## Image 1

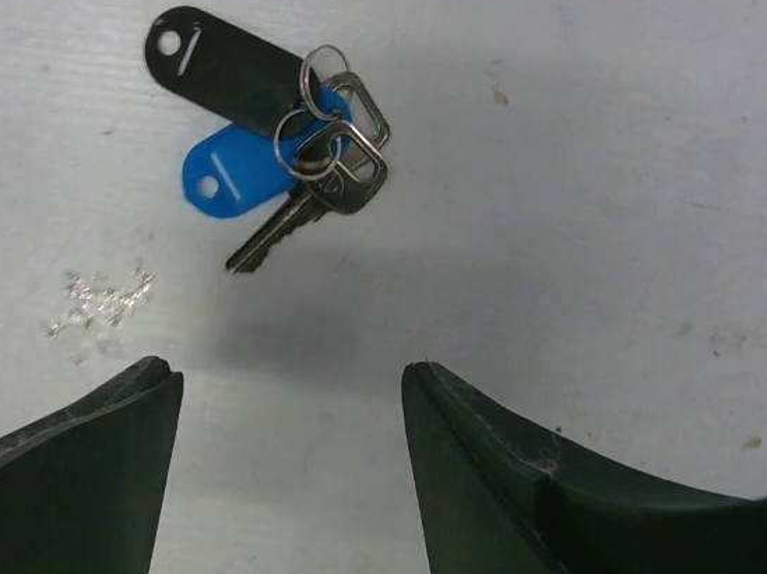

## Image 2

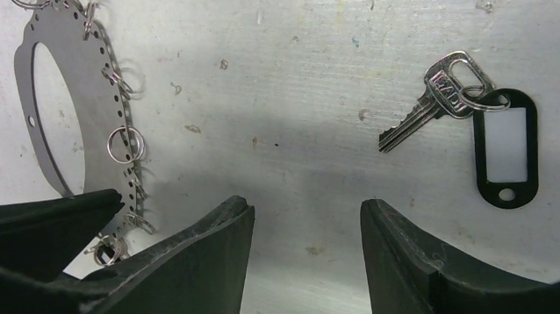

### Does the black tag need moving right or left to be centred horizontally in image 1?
Right

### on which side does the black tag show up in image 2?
Right

